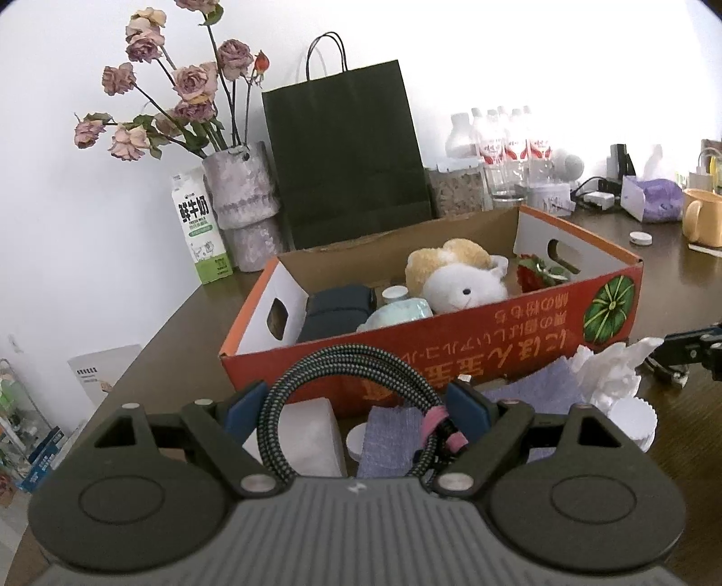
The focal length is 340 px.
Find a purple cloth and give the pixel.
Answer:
[392,437]

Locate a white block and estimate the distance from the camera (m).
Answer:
[312,432], 0.181 m

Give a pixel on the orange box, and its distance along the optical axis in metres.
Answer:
(451,342), 0.208 metres

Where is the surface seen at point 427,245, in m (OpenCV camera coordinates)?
(0.087, -0.071, 0.415)

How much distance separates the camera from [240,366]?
0.21m

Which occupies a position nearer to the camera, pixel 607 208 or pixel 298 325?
pixel 298 325

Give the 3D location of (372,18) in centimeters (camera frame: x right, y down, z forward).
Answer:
(2.9, -58.3, 51.2)

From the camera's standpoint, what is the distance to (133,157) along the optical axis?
43.1cm

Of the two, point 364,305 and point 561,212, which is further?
point 561,212

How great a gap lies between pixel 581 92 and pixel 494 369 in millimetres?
776

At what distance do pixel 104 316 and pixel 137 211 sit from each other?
364mm

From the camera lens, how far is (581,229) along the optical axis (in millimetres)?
277

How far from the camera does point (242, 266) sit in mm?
640

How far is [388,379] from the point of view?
0.15 metres

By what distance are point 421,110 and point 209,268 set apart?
0.55 metres

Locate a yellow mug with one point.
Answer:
(701, 216)

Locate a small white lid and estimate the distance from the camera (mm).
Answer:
(640, 238), 373 mm

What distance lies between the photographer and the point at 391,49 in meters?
0.55

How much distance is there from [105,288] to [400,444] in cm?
94.6

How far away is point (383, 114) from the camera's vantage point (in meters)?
0.51

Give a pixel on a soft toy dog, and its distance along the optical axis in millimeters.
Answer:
[460,280], 292 millimeters

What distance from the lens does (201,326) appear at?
459 mm

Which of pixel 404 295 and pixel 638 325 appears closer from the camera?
pixel 638 325
